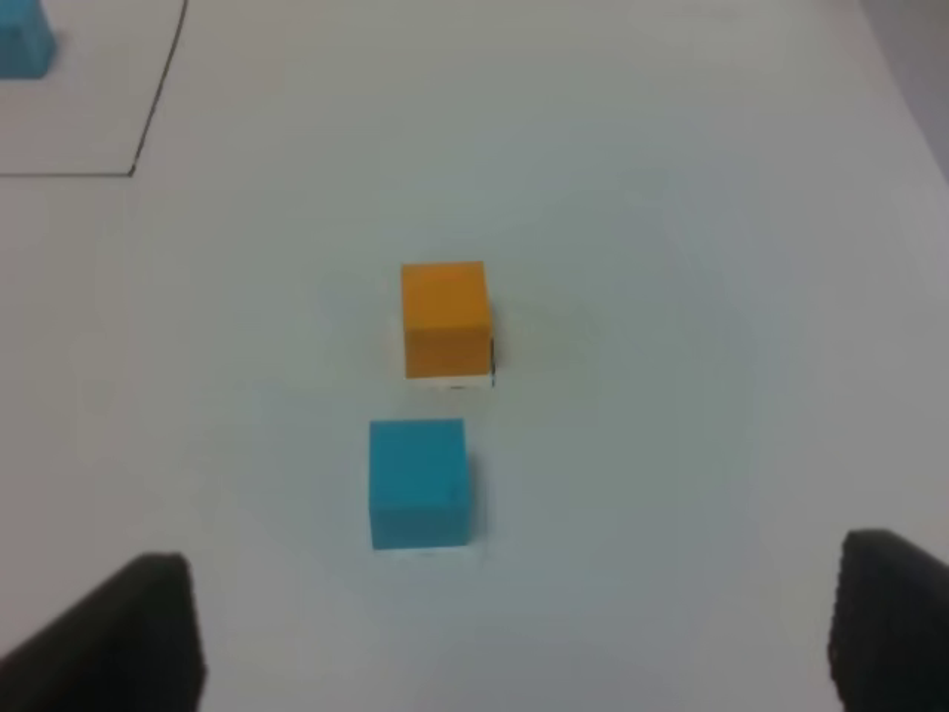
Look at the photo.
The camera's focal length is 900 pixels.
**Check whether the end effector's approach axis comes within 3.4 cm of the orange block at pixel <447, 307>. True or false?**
False.

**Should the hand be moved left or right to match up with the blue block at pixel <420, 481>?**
left

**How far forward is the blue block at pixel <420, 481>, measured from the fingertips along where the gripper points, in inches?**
8.6

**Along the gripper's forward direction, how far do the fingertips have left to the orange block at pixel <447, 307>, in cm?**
29.4

